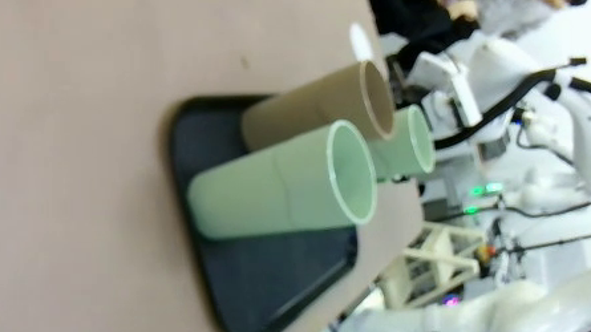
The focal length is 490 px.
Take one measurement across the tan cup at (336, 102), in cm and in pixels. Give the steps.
Physical size ≈ 16.9 cm
Opposite edges: (244, 111), (392, 98)
Size in the image = sqrt((392 - 244)^2 + (111 - 98)^2) = 149 px
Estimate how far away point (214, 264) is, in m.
0.46
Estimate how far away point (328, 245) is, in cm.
67.0
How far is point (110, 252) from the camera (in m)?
0.36
